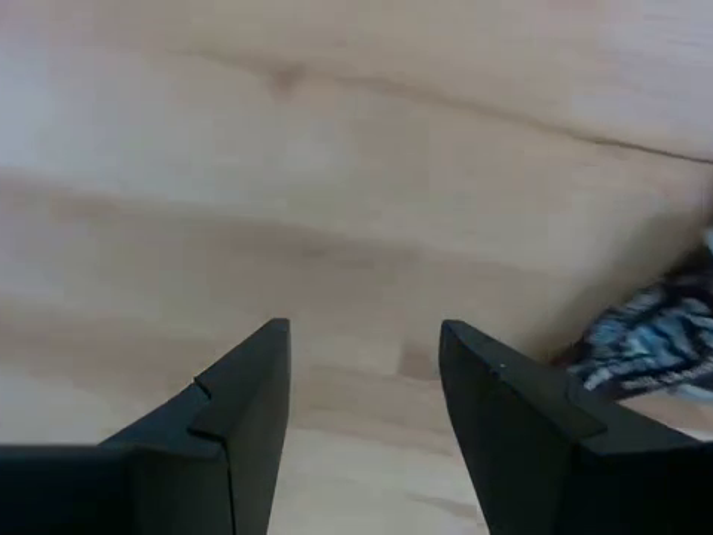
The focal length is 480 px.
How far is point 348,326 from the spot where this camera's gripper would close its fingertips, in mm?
47

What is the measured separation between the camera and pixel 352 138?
0.461 ft

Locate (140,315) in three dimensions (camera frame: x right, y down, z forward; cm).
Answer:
(-7.3, 1.6, 15.9)

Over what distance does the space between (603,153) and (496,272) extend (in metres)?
0.044

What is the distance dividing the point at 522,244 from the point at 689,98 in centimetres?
5.8

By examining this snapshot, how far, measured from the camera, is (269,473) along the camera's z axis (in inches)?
3.33

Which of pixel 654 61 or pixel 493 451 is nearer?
pixel 493 451

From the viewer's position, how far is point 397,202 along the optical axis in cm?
14.5

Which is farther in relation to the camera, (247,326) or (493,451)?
(247,326)

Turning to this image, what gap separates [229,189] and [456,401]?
9.2 cm

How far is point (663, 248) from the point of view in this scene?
0.145m

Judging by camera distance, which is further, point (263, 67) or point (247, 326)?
point (247, 326)

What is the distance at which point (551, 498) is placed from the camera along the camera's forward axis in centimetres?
6.6

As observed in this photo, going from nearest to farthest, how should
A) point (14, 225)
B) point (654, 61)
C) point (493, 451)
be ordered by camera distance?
point (493, 451) < point (654, 61) < point (14, 225)

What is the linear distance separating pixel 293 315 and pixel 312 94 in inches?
2.69

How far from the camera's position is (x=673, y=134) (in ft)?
0.447

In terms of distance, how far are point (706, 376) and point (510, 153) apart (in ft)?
0.263

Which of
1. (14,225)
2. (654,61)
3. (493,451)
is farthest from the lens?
(14,225)

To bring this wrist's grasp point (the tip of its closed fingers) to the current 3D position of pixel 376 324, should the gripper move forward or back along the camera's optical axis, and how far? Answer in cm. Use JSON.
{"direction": "forward", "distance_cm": 4.6}

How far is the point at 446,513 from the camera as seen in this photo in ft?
0.571

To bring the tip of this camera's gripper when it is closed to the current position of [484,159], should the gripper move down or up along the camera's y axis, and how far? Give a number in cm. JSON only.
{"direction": "up", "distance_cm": 4.9}

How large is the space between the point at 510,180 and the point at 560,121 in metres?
0.021

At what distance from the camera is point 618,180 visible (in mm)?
140

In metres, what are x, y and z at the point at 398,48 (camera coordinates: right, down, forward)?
(0.012, -0.060, 0.133)

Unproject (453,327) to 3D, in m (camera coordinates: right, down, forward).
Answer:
(0.020, 0.012, 0.102)

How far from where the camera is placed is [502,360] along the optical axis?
85 mm

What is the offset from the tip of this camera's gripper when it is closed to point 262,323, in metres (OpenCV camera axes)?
(-0.036, 0.000, 0.048)
